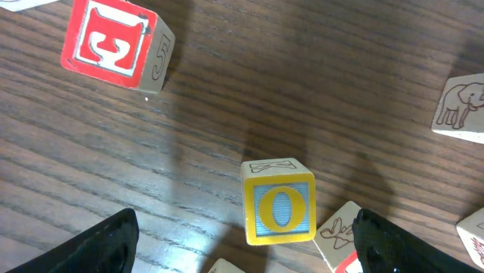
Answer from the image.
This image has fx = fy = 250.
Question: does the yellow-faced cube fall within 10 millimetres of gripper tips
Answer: no

